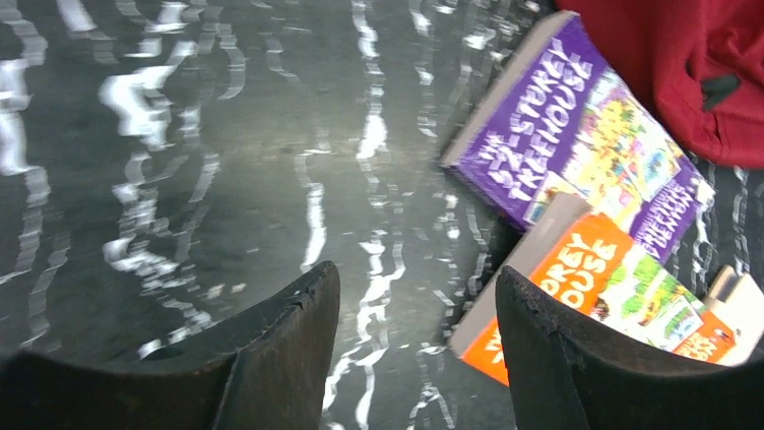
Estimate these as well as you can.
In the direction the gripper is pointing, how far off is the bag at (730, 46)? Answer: 23.5cm
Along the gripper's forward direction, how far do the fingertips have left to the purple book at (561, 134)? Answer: 15.7cm
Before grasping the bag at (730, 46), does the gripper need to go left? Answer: nope
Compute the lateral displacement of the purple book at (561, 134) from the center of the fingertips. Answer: right by 9.8cm
